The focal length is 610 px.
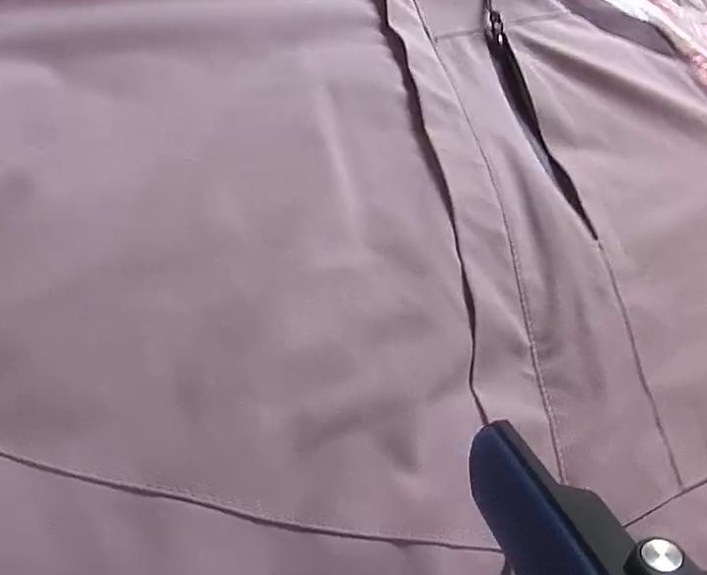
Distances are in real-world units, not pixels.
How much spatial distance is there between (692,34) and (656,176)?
0.923 ft

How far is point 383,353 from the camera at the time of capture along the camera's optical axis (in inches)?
7.20

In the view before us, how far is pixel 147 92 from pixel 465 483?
0.174m

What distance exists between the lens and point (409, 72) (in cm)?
26.8

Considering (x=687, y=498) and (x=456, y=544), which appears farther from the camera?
(x=687, y=498)

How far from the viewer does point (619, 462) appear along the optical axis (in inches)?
7.47

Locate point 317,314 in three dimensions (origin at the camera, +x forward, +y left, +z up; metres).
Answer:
(0.183, 0.011, -0.008)

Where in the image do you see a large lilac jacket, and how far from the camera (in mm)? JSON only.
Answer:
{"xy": [180, 194], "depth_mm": 190}

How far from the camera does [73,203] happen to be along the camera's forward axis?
0.573 ft

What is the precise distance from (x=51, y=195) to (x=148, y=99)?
0.056 meters

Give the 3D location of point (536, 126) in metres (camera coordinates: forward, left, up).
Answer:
(0.281, -0.092, 0.076)

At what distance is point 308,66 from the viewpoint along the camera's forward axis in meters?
0.245

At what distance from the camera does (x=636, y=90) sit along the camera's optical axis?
344 millimetres

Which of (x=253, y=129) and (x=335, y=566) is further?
(x=253, y=129)

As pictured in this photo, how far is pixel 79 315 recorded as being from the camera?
0.515ft

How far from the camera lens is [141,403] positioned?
151 mm

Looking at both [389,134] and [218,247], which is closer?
[218,247]

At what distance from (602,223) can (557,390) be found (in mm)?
100
